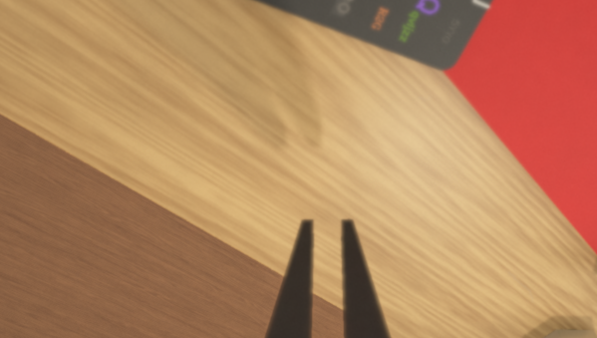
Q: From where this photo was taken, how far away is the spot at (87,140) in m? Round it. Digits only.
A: 0.13
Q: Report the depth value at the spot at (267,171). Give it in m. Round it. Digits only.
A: 0.14
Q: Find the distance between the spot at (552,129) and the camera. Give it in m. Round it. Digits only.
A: 0.12
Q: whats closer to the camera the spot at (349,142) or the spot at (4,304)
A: spot at (349,142)
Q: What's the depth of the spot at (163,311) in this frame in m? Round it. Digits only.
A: 1.44
